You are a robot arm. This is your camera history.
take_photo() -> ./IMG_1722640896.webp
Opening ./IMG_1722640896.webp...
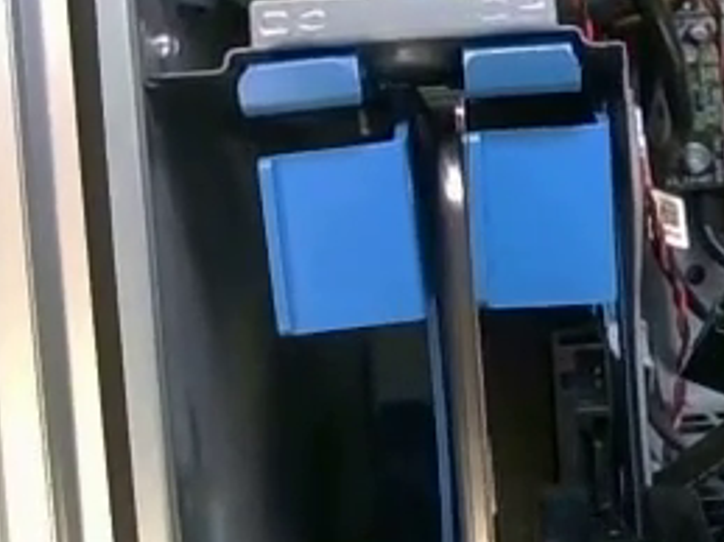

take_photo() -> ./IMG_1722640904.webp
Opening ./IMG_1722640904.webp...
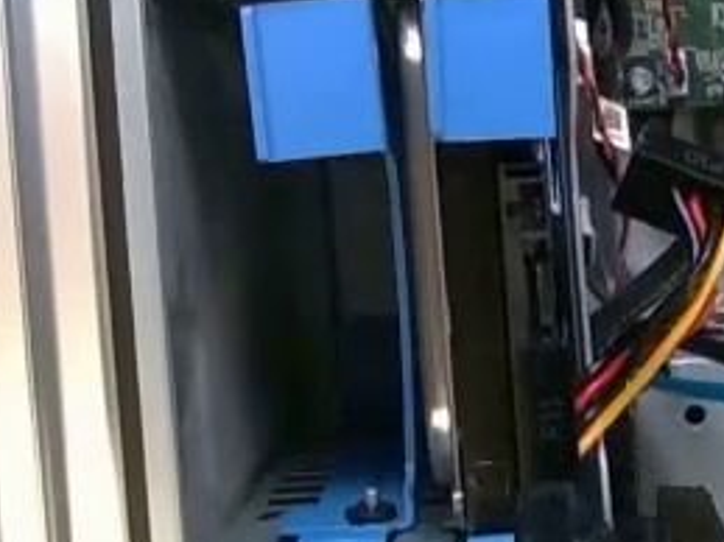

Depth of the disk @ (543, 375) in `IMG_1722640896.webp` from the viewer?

0.169 metres.

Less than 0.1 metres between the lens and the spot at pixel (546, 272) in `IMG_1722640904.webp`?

No.

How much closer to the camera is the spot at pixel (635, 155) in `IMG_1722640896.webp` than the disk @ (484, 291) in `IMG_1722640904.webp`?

0.031 metres.

